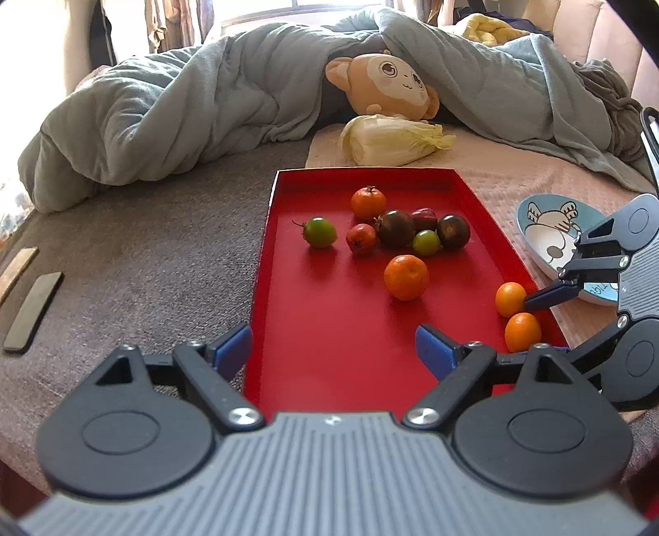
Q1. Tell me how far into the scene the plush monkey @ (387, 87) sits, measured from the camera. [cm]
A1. Approximately 48.0 centimeters.

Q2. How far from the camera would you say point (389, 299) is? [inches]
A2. Approximately 10.4 inches.

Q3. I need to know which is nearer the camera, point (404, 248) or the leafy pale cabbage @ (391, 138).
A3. Point (404, 248).

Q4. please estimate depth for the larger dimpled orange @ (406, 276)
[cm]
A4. Approximately 24.5 centimeters.

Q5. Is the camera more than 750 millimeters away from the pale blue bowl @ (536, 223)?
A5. Nope.

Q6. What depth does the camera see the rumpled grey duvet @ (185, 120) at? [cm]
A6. Approximately 42.4 centimeters.

